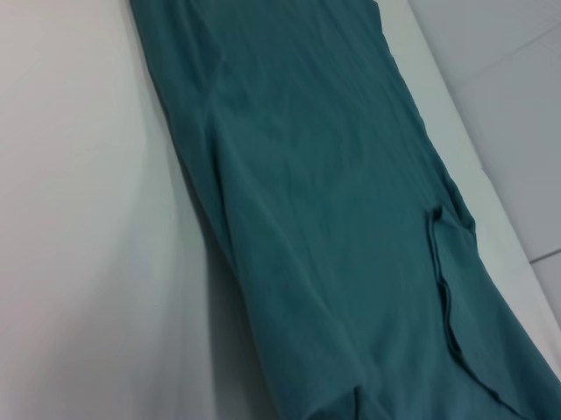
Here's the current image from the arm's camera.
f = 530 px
1. Check whether the distance from the camera to the shirt seen at x=333, y=219 is below 9.8 inches.
nope
2. For the log: distance between pixel x=557, y=317 and the shirt seen at x=333, y=219?
26.9 inches
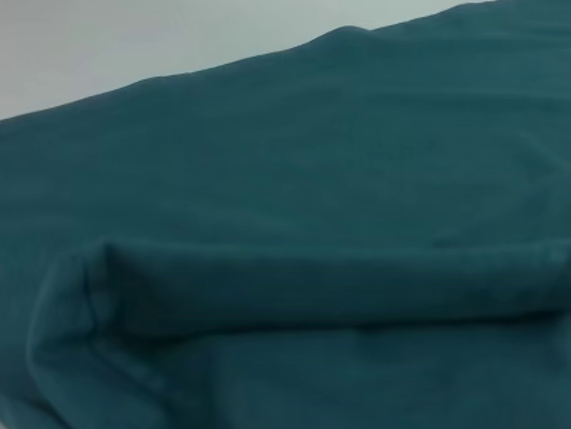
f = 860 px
3. Check whether the distance from the camera to pixel x=325, y=81 is below 40 inches.
yep
4. For the log: distance between pixel x=474, y=139 and pixel x=325, y=81?
4.5 inches
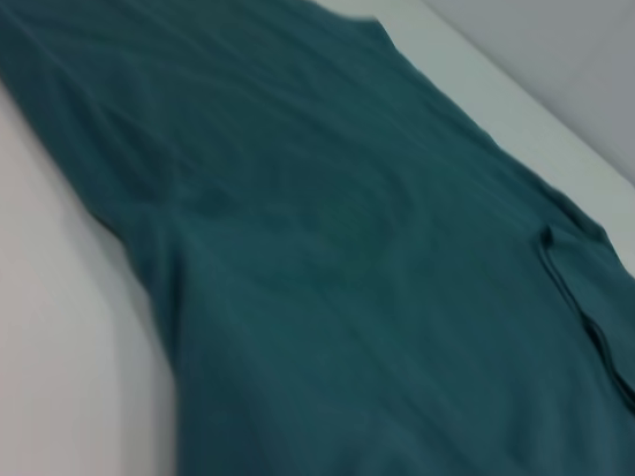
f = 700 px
5. Check whether the distance from the camera to the shirt seen at x=353, y=278 is below 20 inches.
yep
6. For the log: distance between the shirt seen at x=353, y=278 and the folded sleeve seen at x=605, y=314?
9.0 inches
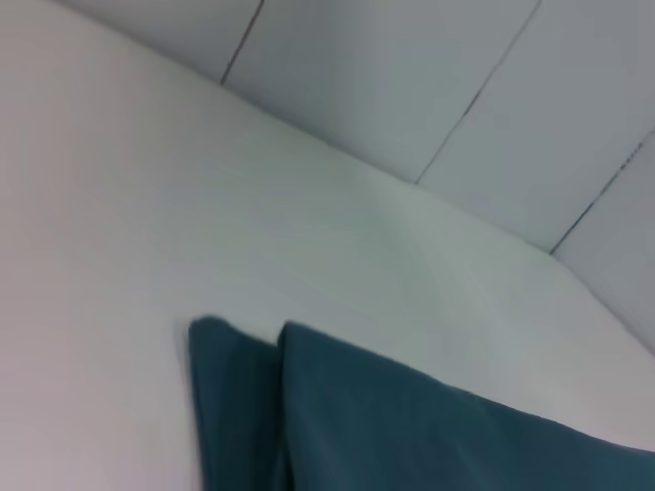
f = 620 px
7. Check whether the distance from the camera to the table seen at x=205, y=205 is below 40 inches.
yep
8. For the log: distance between the shirt seen at x=409, y=430 and the table seen at x=205, y=205?
10.6 inches
